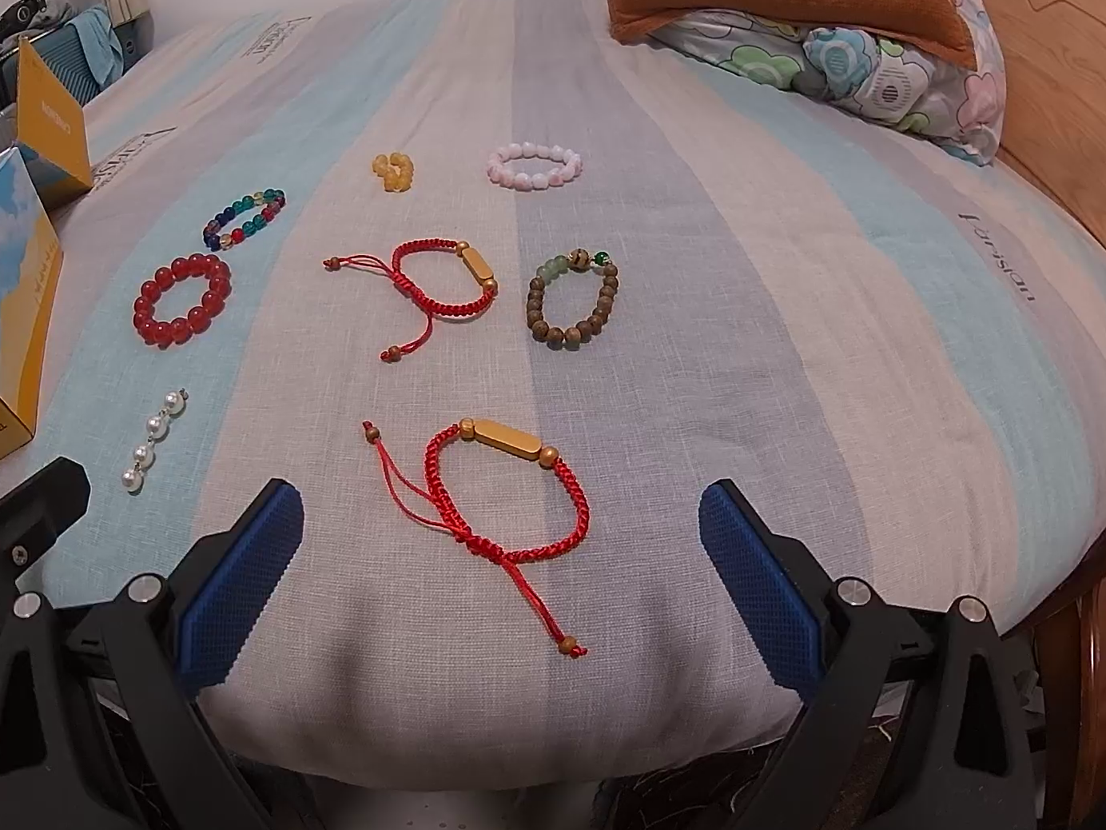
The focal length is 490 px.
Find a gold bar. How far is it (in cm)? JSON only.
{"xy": [491, 433], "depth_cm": 19.7}
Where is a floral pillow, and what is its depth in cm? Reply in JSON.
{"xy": [881, 79], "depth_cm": 49.7}
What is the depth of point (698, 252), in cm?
28.6
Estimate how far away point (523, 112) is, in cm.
45.5
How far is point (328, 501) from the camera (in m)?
0.180
